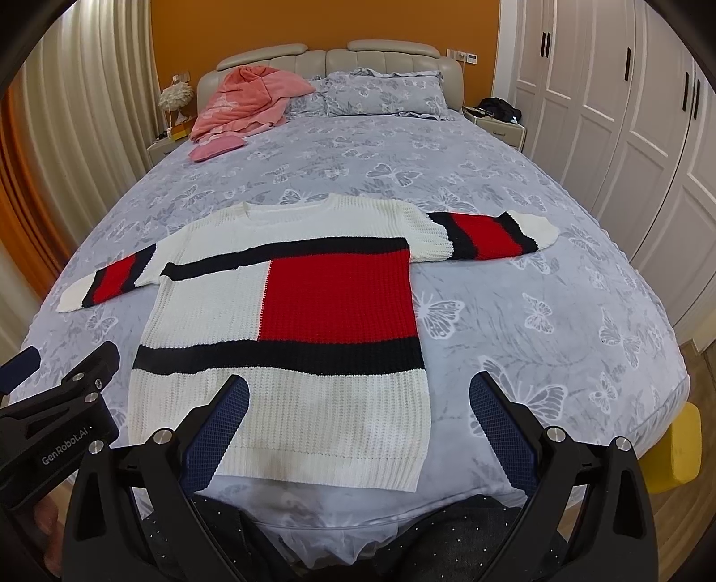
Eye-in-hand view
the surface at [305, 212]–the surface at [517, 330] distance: 45.9 cm.
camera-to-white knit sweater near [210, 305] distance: 39.1 cm.
